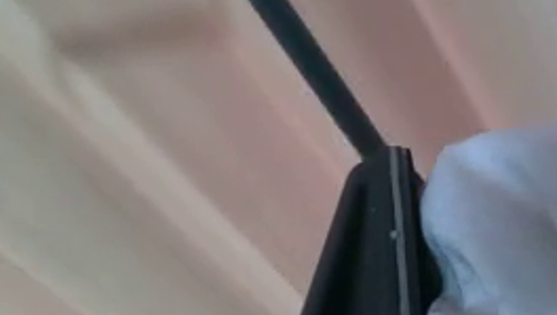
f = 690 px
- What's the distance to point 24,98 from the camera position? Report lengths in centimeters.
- 60.0 cm
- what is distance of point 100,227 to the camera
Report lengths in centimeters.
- 69.7 cm
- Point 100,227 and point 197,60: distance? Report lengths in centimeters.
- 22.1 cm
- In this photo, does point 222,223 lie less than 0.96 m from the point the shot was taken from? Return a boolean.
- true
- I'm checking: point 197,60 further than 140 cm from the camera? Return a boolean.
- false
